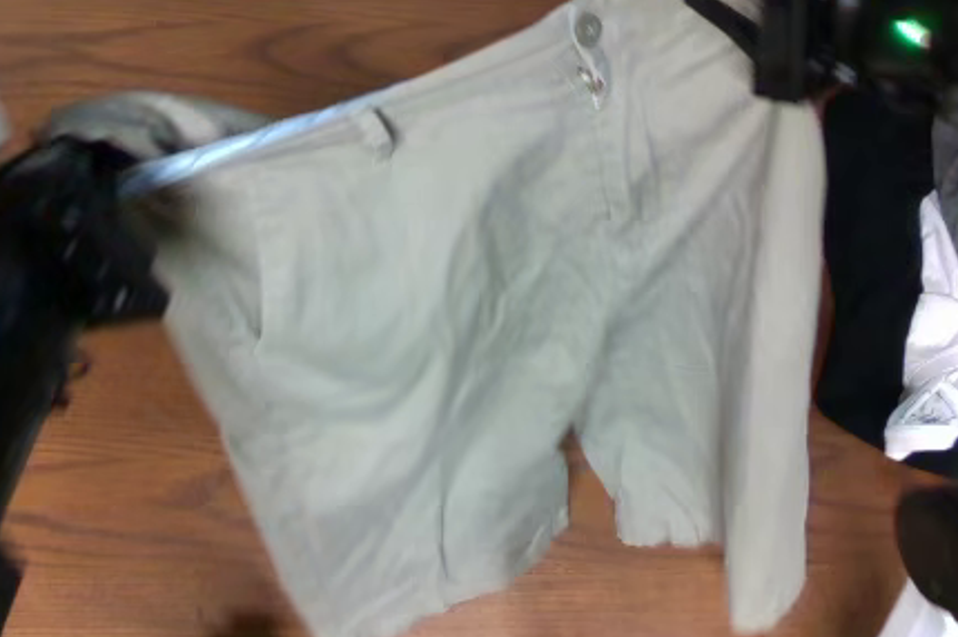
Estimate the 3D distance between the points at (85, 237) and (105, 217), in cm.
1.1
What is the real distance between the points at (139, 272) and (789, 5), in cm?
29.5
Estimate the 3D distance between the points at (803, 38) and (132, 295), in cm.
30.6
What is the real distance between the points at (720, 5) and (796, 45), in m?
0.088
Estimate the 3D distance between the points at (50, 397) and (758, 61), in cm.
33.8
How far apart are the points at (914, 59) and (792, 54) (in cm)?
5.0
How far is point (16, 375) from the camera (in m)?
0.370
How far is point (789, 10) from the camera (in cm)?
43.7
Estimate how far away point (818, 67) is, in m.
0.458
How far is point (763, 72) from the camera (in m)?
0.467
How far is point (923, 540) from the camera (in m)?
0.513
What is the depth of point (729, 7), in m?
0.515
